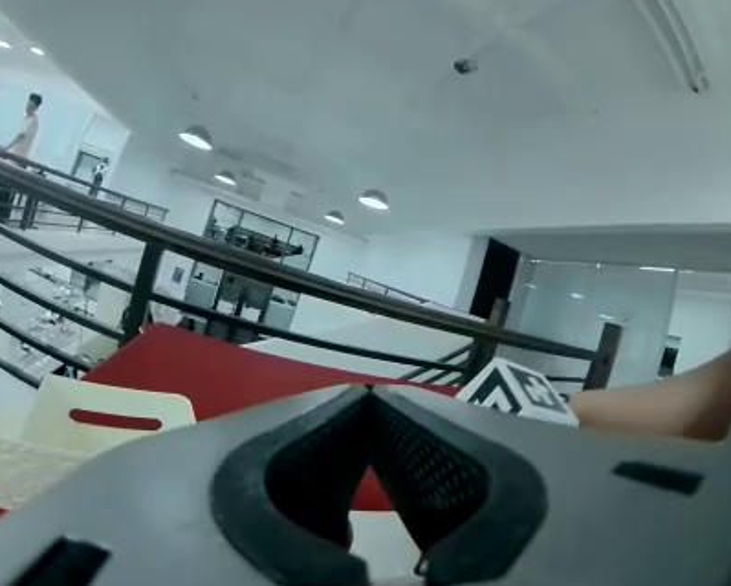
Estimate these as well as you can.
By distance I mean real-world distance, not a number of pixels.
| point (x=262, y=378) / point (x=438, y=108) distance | 3.72m. |
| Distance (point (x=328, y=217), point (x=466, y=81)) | 4.43m. |
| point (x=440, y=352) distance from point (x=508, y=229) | 1.75m. |
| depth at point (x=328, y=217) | 6.35m. |
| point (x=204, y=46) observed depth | 2.56m. |
